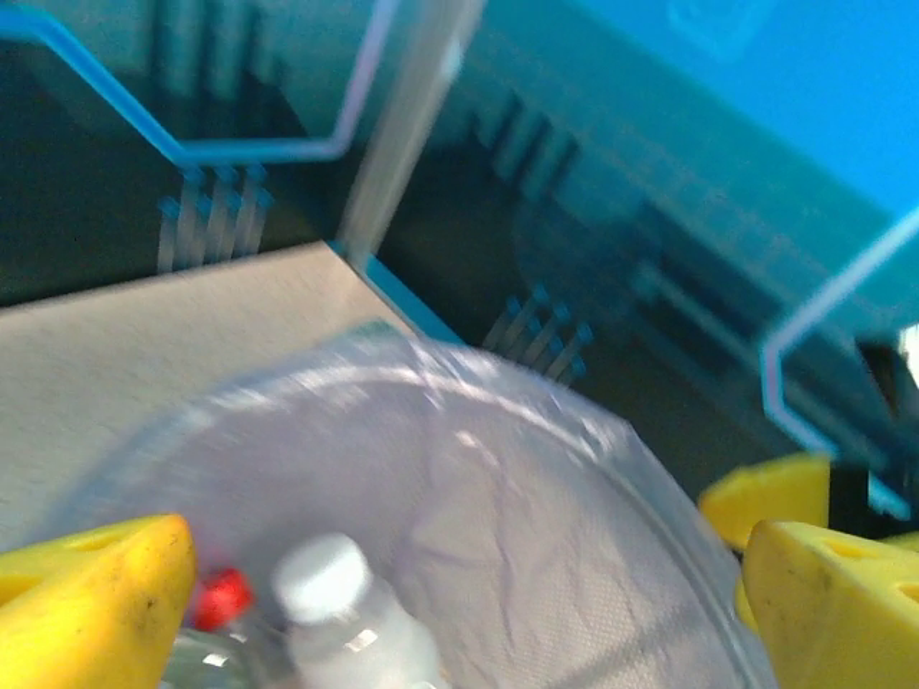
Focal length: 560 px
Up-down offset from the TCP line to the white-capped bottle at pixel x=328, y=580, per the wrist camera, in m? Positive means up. -0.130
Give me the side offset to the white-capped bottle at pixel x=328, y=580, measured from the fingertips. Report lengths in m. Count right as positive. -0.060
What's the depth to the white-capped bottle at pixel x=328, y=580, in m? 0.243
